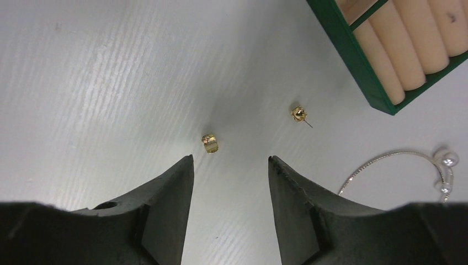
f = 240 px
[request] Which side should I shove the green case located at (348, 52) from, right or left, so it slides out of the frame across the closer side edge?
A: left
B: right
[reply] A
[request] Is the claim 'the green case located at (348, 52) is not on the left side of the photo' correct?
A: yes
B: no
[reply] A
